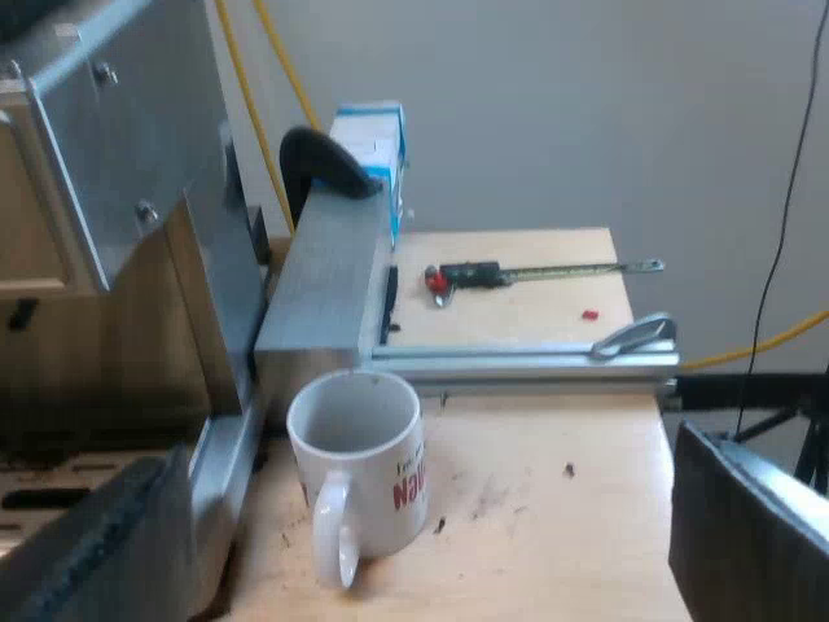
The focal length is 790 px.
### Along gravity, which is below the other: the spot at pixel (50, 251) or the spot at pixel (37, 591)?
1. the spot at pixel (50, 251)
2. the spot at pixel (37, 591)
1

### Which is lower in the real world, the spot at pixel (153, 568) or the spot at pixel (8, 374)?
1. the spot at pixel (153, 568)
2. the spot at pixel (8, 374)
2

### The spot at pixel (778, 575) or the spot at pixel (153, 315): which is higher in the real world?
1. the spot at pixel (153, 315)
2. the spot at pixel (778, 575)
2

